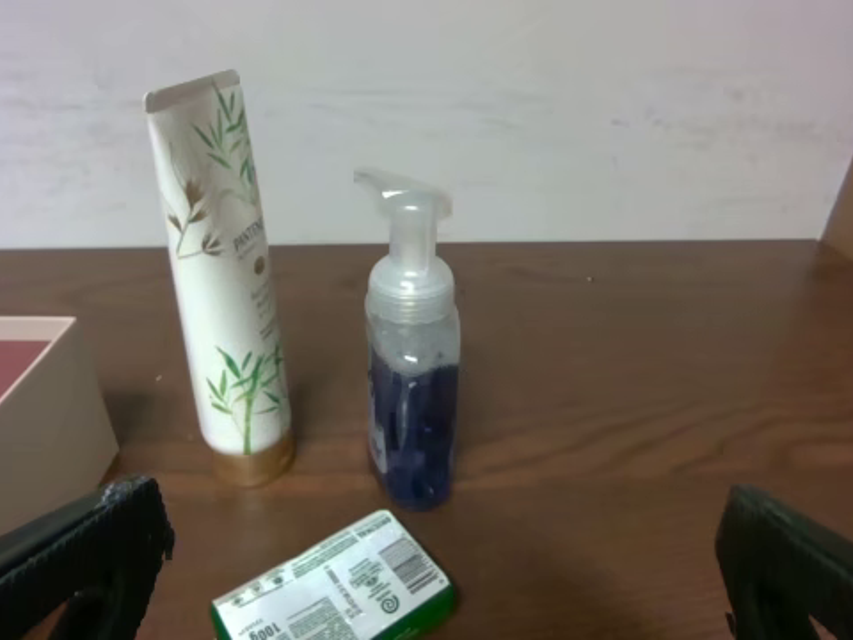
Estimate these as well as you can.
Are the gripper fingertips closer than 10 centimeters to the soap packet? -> No.
